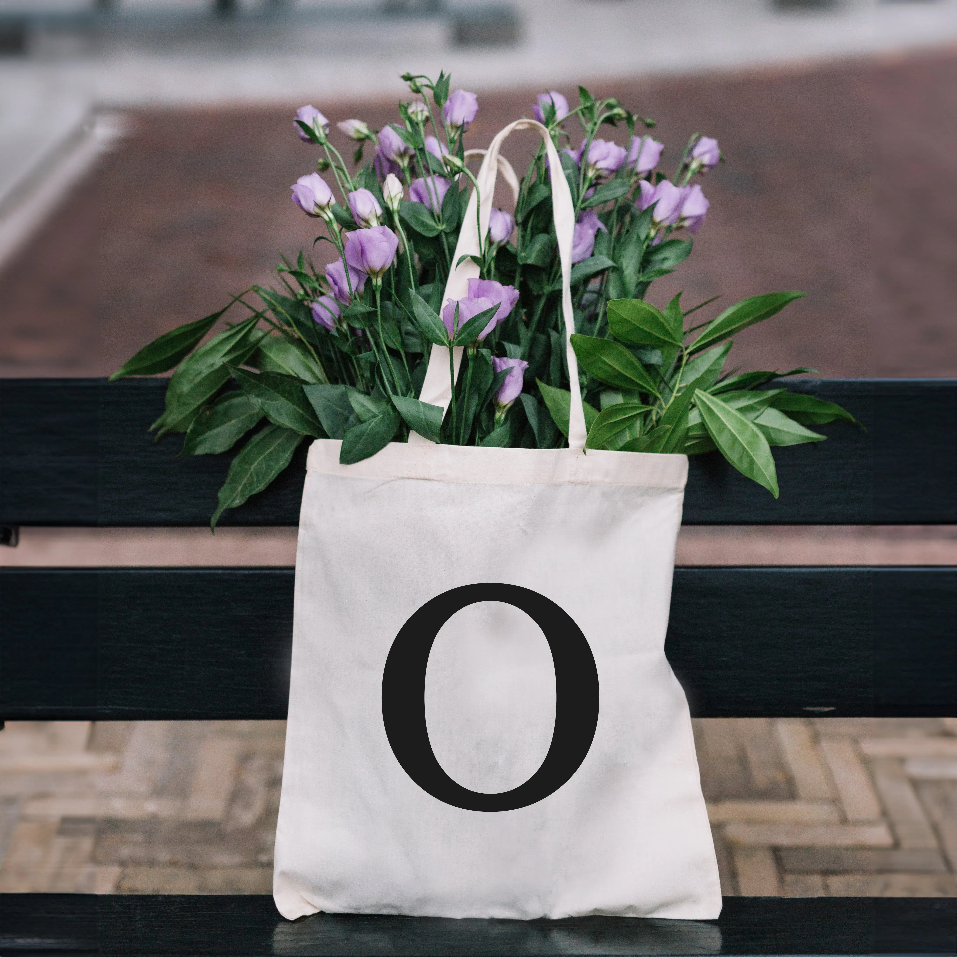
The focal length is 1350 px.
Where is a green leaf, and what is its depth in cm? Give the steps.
Pixel: (205, 375)
Opposite edges: (157, 437), (256, 316)
Apparent size = √((256 − 157)² + (437 − 316)²) = 156 px
True size ≈ 14.2 cm
Depth = focal length × true size / apparent size = 1350 × 14.2 / 156 = 122.9 cm
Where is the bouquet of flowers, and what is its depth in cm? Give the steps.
Pixel: (502, 315)
Opposite edges: (118, 372), (795, 292)
Apparent size = √((795 − 118)² + (372 − 292)²) = 682 px
True size ≈ 59.8 cm
Depth = focal length × true size / apparent size = 1350 × 59.8 / 682 = 118.4 cm
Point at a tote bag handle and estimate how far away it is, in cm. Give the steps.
Pixel: (469, 272)
Opposite edges: (429, 441), (526, 120)
Apparent size = √((526 − 429)² + (441 − 120)²) = 335 px
True size ≈ 28.1 cm
Depth = focal length × true size / apparent size = 1350 × 28.1 / 335 = 113.2 cm
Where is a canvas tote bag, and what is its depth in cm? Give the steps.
Pixel: (492, 672)
Opposite edges: (492, 144), (492, 913)
Apparent size = 913 − 144 = 769 px
True size ≈ 64.2 cm
Depth = focal length × true size / apparent size = 1350 × 64.2 / 769 = 112.7 cm
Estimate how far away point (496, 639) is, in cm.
112.7
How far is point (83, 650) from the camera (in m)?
1.264
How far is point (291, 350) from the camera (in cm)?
123.0
